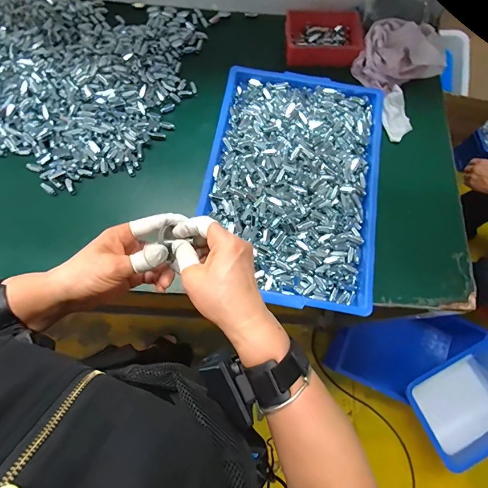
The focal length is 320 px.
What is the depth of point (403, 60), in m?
0.586
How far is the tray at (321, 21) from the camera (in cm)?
65.9
